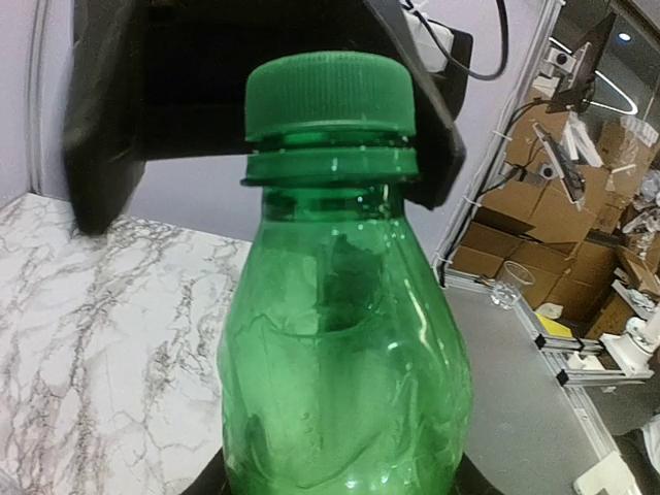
Q1. Let me know how far beyond the surface at 203,420 the surface at 619,287 sits along the viewing direction.
A) 89 cm
B) 170 cm
C) 324 cm
D) 616 cm
A1. B)

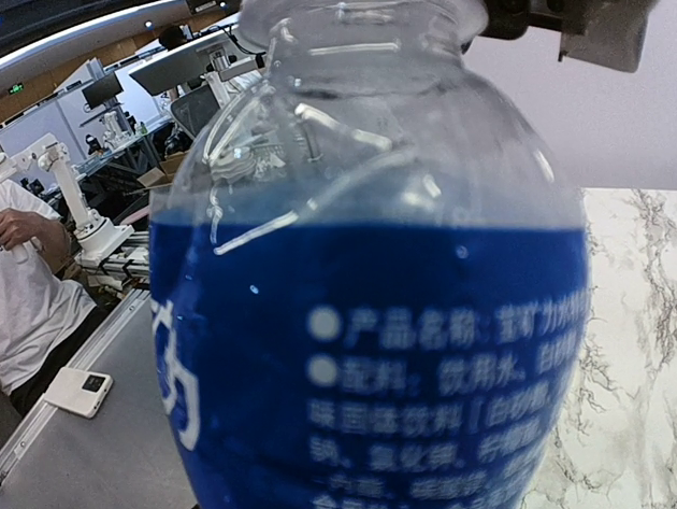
Q2. Let me know how far beyond the surface at 601,482 the surface at 199,71 sits along the viewing direction.
A) 105 cm
B) 38 cm
C) 63 cm
A2. C)

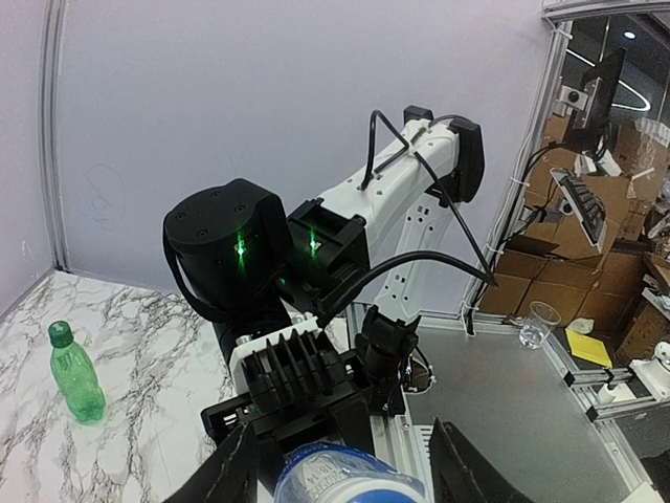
Q3. Let me know how far beyond the surface at 333,244 the surface at 151,318 sits along the viewing direction.
A) 57 cm
B) 34 cm
A3. B)

